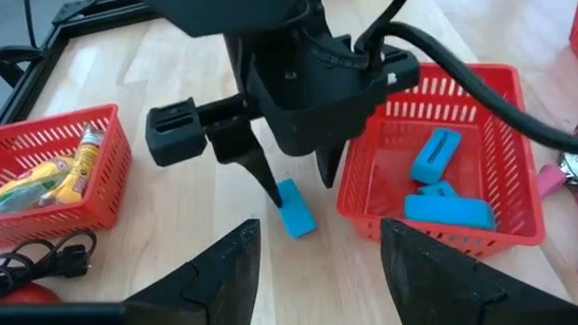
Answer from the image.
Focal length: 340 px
gripper has to go left to reach the basket at (5, 149)?
yes
Could you work out how far sideways the hand must move to line up with the pink-handled metal pliers at (575, 173) (m)?
0.200m right
What's the remaining forward stroke to the basket at (5, 149) (m)?
roughly 0.228m
Would the pink-handled metal pliers at (575, 173) remain out ahead of the end effector after it moves 0.2m forward?
no
